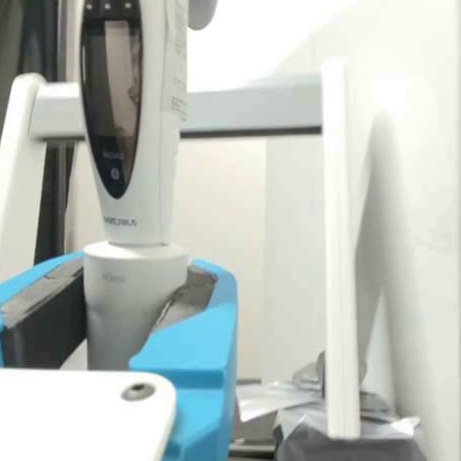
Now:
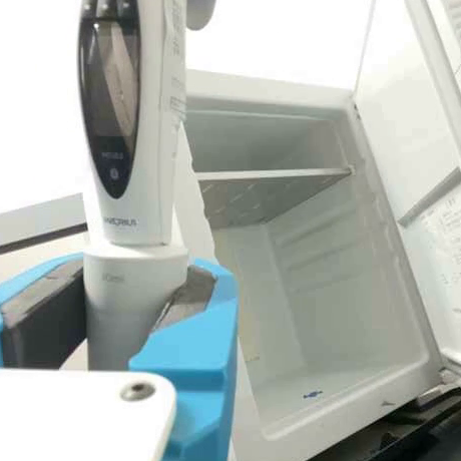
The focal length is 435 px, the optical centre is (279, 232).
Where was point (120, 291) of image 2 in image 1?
moved
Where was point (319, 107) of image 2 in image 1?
out of view
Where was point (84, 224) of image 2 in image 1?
[318, 127]
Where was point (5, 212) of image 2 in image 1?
[230, 90]
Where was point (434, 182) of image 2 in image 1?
out of view
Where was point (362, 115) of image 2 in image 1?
out of view
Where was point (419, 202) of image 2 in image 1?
out of view
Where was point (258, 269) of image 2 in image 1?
hidden
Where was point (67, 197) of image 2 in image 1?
[305, 87]
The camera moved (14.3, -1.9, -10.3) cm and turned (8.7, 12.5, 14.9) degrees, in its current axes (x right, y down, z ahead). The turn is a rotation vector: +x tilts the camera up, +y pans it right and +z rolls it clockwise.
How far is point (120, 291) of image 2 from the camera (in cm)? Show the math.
In image 1: it moved, so can't triangulate
Estimated depth ≈ 11.1 cm
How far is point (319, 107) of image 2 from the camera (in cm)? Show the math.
In image 1: out of view, so can't triangulate
Estimated depth ≈ 59.6 cm
